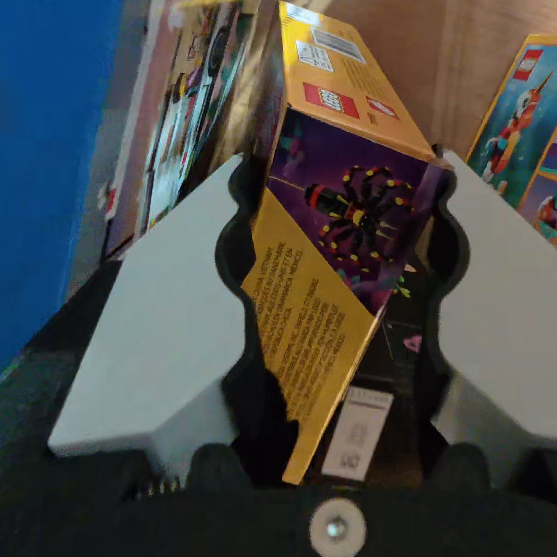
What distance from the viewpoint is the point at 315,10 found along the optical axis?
0.272m

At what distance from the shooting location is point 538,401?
6.6 centimetres

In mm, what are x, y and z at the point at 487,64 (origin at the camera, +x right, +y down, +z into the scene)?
(137, -141, 281)

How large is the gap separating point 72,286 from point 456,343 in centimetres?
8.6

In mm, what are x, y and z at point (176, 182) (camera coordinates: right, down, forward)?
(-34, -34, 166)

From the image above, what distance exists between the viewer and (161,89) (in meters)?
0.118

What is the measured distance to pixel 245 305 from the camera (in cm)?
8.5

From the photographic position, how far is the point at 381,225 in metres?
0.122

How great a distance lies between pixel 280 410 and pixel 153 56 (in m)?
0.110

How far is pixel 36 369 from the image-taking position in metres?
0.079

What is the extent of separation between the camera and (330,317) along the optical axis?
0.139 m

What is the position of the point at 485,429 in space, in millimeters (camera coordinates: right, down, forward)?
(29, 20, 68)

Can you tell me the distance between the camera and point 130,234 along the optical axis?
13.9 cm

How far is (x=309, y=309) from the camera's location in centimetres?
14.0
